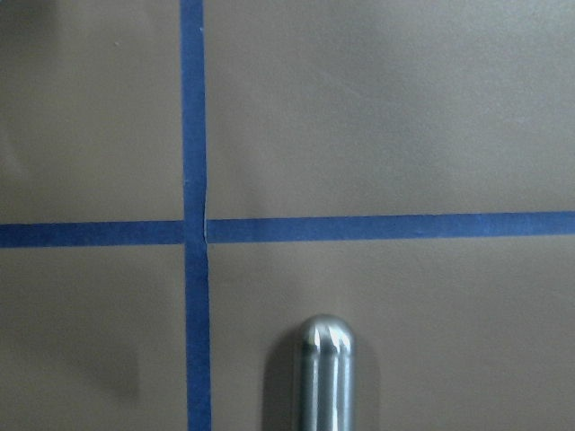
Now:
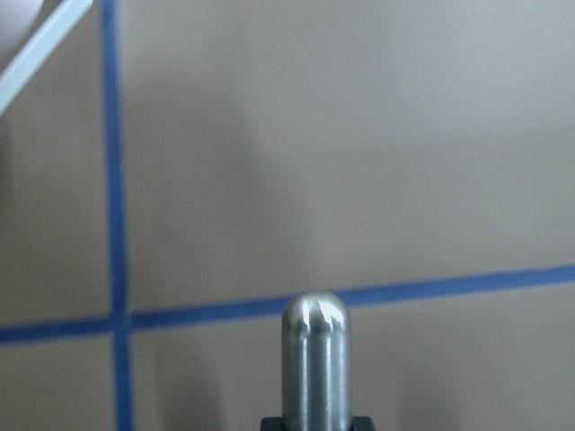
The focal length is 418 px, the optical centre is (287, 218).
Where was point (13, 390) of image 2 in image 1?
[37, 338]
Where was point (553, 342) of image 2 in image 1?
out of view
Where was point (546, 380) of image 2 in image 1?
out of view
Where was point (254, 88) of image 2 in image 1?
out of view
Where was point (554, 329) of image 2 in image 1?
out of view
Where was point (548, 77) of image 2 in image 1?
out of view
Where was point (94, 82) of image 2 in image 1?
out of view
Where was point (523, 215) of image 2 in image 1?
out of view
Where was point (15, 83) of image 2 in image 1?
out of view
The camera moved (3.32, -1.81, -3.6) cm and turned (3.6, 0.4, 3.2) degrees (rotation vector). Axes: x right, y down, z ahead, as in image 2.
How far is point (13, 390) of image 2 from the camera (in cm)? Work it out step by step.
Same point in image 1: (37, 338)
Lens distortion: small
With the camera's turn undone = (37, 338) rotated by (-3.6, -0.4, -3.2) degrees = (36, 382)
Parallax in x = 36 - 13 = 23 px
Pixels from centre = 36 - 287 = -251 px
Depth = (focal length * move right - pixels from centre * move ahead) / parallax = (418 * 3.32 - (-251) * (-3.6)) / 23 = (1387.76 - 903.6) / 23 = 484.16 / 23 = 21.1 cm
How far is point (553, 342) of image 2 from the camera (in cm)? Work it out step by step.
Same point in image 1: out of view, so can't triangulate
Estimated depth: about 21.0 cm
